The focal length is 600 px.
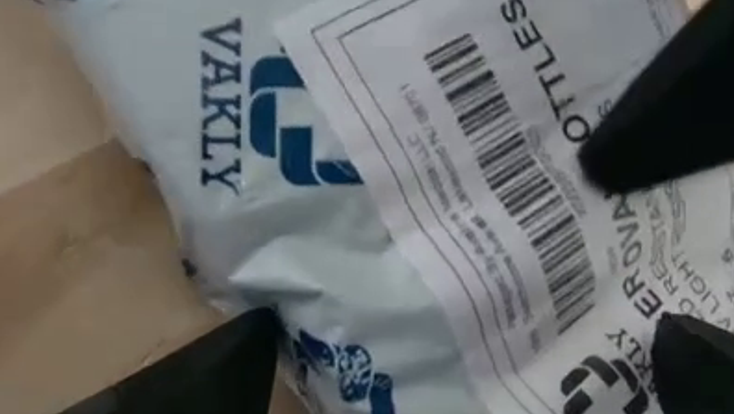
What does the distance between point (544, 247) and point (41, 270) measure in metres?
0.083

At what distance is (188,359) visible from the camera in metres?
0.083

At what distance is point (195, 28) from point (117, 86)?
0.047ft

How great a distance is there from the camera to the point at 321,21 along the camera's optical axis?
92 mm

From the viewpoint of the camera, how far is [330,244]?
3.72 inches

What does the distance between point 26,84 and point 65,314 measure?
0.131ft

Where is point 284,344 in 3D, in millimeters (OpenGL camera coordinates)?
(-14, -23, -103)

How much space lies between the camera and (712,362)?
82 millimetres

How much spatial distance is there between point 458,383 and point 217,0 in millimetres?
69

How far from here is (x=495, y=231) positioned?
0.096 m

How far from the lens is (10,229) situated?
10.2 centimetres

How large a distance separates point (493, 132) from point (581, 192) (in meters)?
0.019

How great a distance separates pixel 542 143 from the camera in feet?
0.328

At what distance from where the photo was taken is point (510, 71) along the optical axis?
0.099 m

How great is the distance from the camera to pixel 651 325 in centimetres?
10.5

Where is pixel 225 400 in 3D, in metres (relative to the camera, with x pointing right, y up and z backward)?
(-0.019, -0.027, -0.083)

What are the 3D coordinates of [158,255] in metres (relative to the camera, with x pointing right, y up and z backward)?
(-0.037, -0.009, -0.110)

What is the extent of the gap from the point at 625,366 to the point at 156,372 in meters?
0.076
